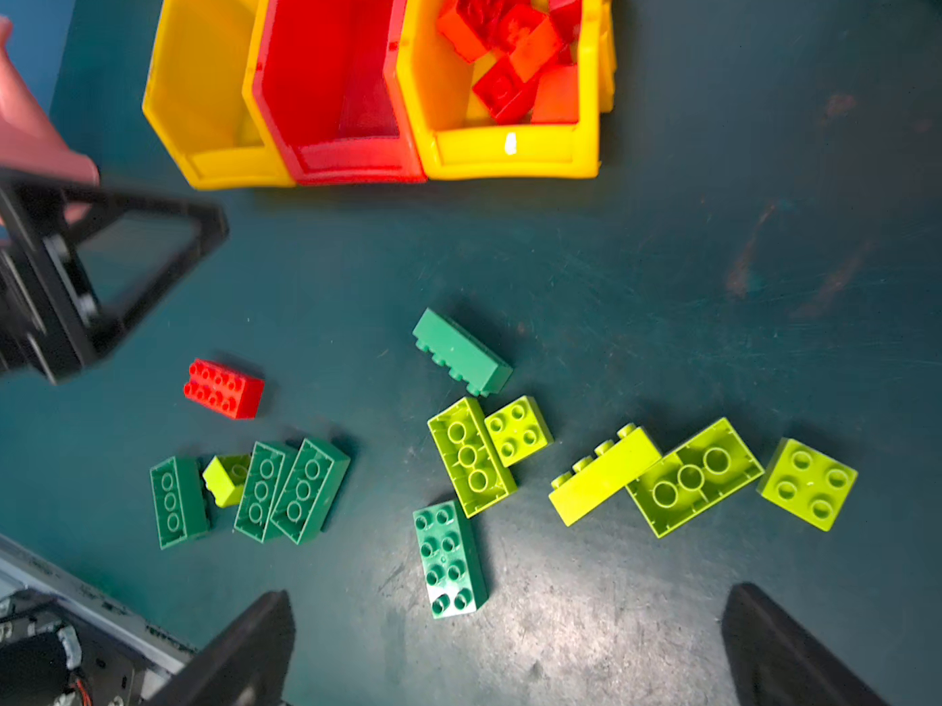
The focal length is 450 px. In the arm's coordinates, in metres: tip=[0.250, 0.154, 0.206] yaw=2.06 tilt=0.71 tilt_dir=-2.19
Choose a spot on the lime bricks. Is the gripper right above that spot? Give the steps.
Lime bricks: at (692, 474)
Where the gripper would land: (613, 515)
Offset right in the image ≈ 0.045 m
Offset up in the image ≈ 0.025 m
Image right, in the arm's axes = (cos(yaw), sin(yaw)) = (cos(2.06), sin(2.06)) = (-0.470, 0.883)
Image up, in the arm's axes = (-sin(yaw), cos(yaw)) = (-0.883, -0.470)
Move = offset right · image right + offset up · image up = 0.045 · (-0.470, 0.883) + 0.025 · (-0.883, -0.470) = (-0.043, 0.028) m
Target = tip + move = (0.250, 0.154) + (-0.043, 0.028) = (0.207, 0.182) m
Length of the move = √((-0.043)² + 0.028²) = 0.051 m
Lined up (within 0.02 m)? 0.051 ≥ 0.02, so no
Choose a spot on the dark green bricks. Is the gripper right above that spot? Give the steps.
Dark green bricks: at (449, 559)
Where the gripper would land: (613, 515)
Offset right in the image ≈ -0.101 m
Offset up in the image ≈ -0.029 m
Image right, in the arm's axes = (cos(yaw), sin(yaw)) = (cos(2.06), sin(2.06)) = (-0.470, 0.883)
Image up, in the arm's axes = (-sin(yaw), cos(yaw)) = (-0.883, -0.470)
Move = offset right · image right + offset up · image up = -0.101 · (-0.470, 0.883) + (-0.029) · (-0.883, -0.470) = (0.073, -0.076) m
Target = tip + move = (0.250, 0.154) + (0.073, -0.076) = (0.323, 0.078) m
Length of the move = √(0.073² + (-0.076)²) = 0.105 m
Lined up (within 0.02 m)? 0.105 ≥ 0.02, so no
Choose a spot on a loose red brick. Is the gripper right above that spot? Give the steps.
Loose red brick: at (225, 387)
Where the gripper would land: (613, 515)
Offset right in the image ≈ -0.306 m
Offset up in the image ≈ 0.081 m
Image right, in the arm's axes = (cos(yaw), sin(yaw)) = (cos(2.06), sin(2.06)) = (-0.470, 0.883)
Image up, in the arm's axes = (-sin(yaw), cos(yaw)) = (-0.883, -0.470)
Move = offset right · image right + offset up · image up = -0.306 · (-0.470, 0.883) + 0.081 · (-0.883, -0.470) = (0.072, -0.308) m
Target = tip + move = (0.250, 0.154) + (0.072, -0.308) = (0.322, -0.154) m
Length of the move = √(0.072² + (-0.308)²) = 0.316 m
Lined up (within 0.02 m)? 0.316 ≥ 0.02, so no
